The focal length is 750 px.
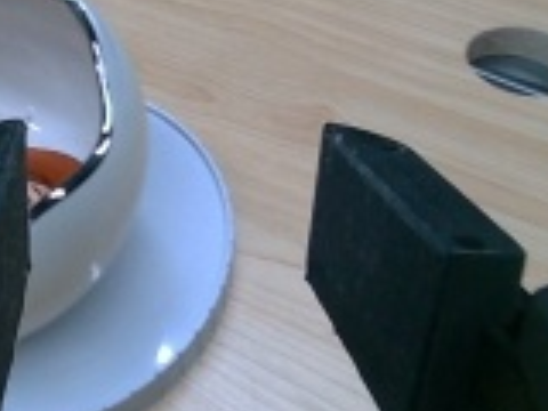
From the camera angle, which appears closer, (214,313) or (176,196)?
(214,313)

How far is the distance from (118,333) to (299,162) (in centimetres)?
11.4

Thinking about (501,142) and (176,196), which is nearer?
(176,196)

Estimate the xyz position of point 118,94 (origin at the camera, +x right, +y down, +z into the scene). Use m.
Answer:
(-0.044, -0.031, 0.205)

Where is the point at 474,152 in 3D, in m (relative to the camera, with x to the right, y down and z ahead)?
(0.080, -0.023, 0.332)

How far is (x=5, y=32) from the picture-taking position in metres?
0.252

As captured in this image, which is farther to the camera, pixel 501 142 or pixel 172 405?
pixel 501 142

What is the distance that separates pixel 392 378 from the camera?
8.9 cm

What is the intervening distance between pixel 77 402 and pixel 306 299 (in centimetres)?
9.2

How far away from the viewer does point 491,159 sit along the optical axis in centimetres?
33.1

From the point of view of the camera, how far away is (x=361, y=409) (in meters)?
0.256

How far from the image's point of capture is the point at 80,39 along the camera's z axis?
227 mm

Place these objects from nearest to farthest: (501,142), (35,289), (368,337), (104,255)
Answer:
(368,337) → (35,289) → (104,255) → (501,142)

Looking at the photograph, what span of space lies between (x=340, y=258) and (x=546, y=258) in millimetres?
218

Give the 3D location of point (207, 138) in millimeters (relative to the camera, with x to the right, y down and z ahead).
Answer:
(-30, -29, 327)

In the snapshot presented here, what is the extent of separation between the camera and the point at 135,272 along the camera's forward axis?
0.868 feet

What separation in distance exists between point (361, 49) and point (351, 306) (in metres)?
0.288

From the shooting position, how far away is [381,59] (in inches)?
14.47

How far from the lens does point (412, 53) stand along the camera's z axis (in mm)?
371

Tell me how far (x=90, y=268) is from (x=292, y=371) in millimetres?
85

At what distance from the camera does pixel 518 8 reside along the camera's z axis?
0.397 metres

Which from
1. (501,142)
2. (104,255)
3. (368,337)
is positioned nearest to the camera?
(368,337)

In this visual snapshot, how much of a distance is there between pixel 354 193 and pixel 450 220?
0.050ft
